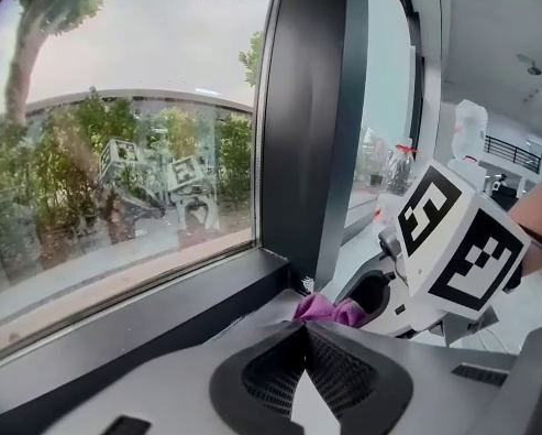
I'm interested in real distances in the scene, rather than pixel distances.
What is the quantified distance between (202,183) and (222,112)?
0.10m

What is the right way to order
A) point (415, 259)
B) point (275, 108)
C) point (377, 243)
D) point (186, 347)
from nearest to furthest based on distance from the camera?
1. point (415, 259)
2. point (186, 347)
3. point (275, 108)
4. point (377, 243)

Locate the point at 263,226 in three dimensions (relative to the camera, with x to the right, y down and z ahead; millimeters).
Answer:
(-13, 14, 271)

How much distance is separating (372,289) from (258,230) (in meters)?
0.19

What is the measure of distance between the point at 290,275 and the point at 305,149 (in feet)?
0.59

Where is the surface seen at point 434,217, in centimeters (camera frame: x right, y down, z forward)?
(8.9, -0.3, 6.5)

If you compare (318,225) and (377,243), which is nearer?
(318,225)

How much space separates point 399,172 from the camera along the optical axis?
35.4cm

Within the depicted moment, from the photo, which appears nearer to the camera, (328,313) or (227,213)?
(328,313)

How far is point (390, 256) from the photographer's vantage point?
0.12 m

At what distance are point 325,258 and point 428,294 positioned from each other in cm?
16.7

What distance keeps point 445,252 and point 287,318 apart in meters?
0.20

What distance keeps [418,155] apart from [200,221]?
2740 millimetres

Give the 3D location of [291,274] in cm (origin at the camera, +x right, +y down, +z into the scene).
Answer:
(3.1, 8.8, 24.4)

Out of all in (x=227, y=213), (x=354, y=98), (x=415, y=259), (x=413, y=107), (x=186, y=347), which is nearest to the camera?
(x=415, y=259)

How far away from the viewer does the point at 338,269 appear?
0.993 ft

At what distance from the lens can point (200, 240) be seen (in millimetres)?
238

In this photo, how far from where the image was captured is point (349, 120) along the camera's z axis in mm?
171

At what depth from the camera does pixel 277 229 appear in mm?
247

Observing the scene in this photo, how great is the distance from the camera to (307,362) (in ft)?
0.28

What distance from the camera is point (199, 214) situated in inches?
9.06

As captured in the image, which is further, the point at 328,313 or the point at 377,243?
the point at 377,243

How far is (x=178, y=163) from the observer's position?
19.8cm
